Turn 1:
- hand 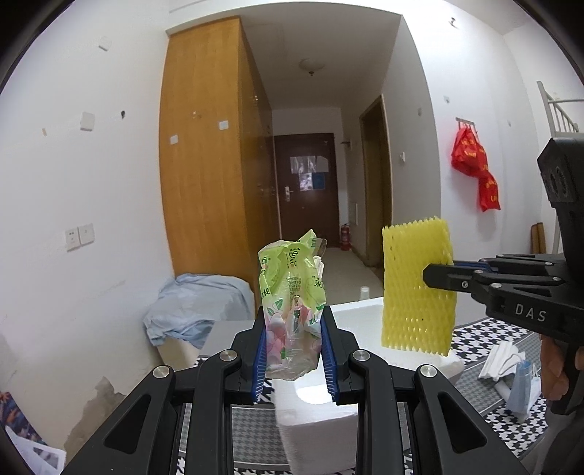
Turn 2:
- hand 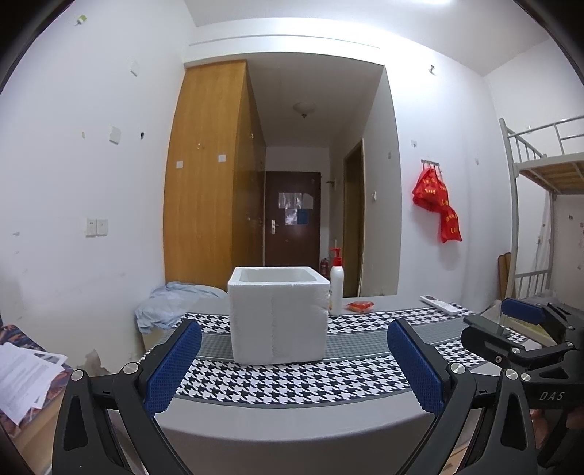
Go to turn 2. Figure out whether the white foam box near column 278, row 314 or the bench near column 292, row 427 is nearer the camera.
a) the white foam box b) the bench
b)
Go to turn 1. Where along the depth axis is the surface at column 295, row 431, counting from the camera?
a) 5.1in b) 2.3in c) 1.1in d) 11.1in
a)
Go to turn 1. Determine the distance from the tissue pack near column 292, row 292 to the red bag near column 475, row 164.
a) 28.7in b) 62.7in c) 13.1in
b)
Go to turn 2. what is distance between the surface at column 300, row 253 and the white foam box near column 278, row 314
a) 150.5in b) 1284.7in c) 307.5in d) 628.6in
a)
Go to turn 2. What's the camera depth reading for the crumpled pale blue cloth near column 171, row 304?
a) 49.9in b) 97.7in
a)
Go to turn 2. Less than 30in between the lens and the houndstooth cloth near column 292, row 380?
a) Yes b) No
a)
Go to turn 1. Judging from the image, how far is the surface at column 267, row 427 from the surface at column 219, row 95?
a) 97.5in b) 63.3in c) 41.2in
b)
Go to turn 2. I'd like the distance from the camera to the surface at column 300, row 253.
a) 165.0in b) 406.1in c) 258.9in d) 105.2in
a)
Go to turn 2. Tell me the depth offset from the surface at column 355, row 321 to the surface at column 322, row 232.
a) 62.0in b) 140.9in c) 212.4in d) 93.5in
b)
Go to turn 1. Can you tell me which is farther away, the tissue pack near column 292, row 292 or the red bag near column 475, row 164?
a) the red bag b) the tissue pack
a)
